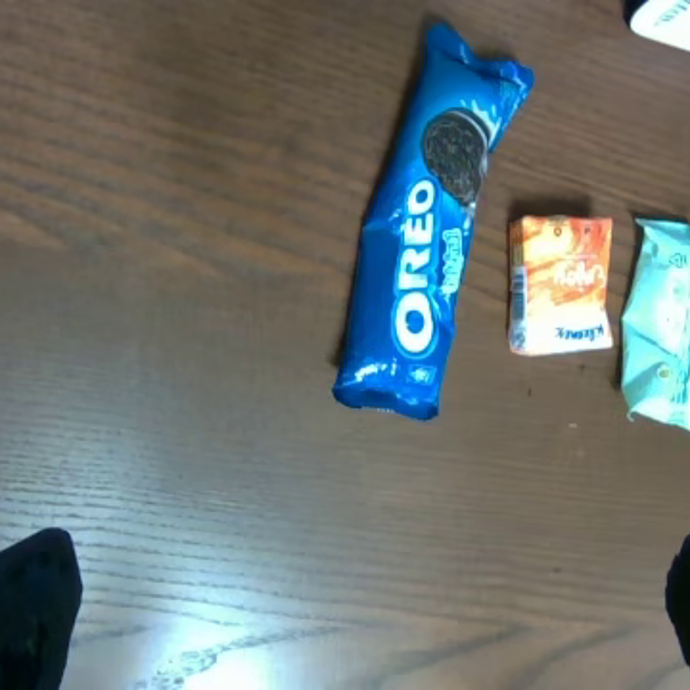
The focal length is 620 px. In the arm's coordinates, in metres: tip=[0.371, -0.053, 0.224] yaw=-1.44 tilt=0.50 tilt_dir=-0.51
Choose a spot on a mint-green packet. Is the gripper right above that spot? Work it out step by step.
Mint-green packet: pixel (687, 317)
Going straight down, the gripper lands at: (227, 386)
Offset right in the picture ≈ 0.257 m
Offset up in the picture ≈ 0.037 m
Picture right, in the arm's axes = (cos(yaw), sin(yaw)) = (cos(-1.44), sin(-1.44)) = (0.130, -0.991)
Picture up, in the arm's axes = (-sin(yaw), cos(yaw)) = (0.991, 0.130)
Move = offset right × picture right + offset up × picture up = 0.257 × (0.130, -0.991) + 0.037 × (0.991, 0.130) = (0.070, -0.250) m
Goal = tip + move = (0.371, -0.053) + (0.070, -0.250) = (0.441, -0.303) m
Length of the move = √(0.070² + (-0.250)²) = 0.260 m
Lined up (within 0.02 m)? 0.260 ≥ 0.02, so no
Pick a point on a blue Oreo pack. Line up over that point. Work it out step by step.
Blue Oreo pack: pixel (428, 230)
Going straight down, the gripper lands at: (227, 386)
Offset right in the picture ≈ 0.094 m
Offset up in the picture ≈ 0.078 m
Picture right, in the arm's axes = (cos(yaw), sin(yaw)) = (cos(-1.44), sin(-1.44)) = (0.130, -0.991)
Picture up, in the arm's axes = (-sin(yaw), cos(yaw)) = (0.991, 0.130)
Move = offset right × picture right + offset up × picture up = 0.094 × (0.130, -0.991) + 0.078 × (0.991, 0.130) = (0.090, -0.083) m
Goal = tip + move = (0.371, -0.053) + (0.090, -0.083) = (0.461, -0.136) m
Length of the move = √(0.090² + (-0.083)²) = 0.122 m
Lined up to begin with (within 0.02 m)? 0.122 ≥ 0.02, so no
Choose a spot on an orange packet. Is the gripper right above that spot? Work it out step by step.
Orange packet: pixel (558, 280)
Going straight down, the gripper lands at: (227, 386)
Offset right in the picture ≈ 0.170 m
Offset up in the picture ≈ 0.055 m
Picture right, in the arm's axes = (cos(yaw), sin(yaw)) = (cos(-1.44), sin(-1.44)) = (0.130, -0.991)
Picture up, in the arm's axes = (-sin(yaw), cos(yaw)) = (0.991, 0.130)
Move = offset right × picture right + offset up × picture up = 0.170 × (0.130, -0.991) + 0.055 × (0.991, 0.130) = (0.077, -0.161) m
Goal = tip + move = (0.371, -0.053) + (0.077, -0.161) = (0.448, -0.214) m
Length of the move = √(0.077² + (-0.161)²) = 0.178 m
Lined up (within 0.02 m)? 0.178 ≥ 0.02, so no
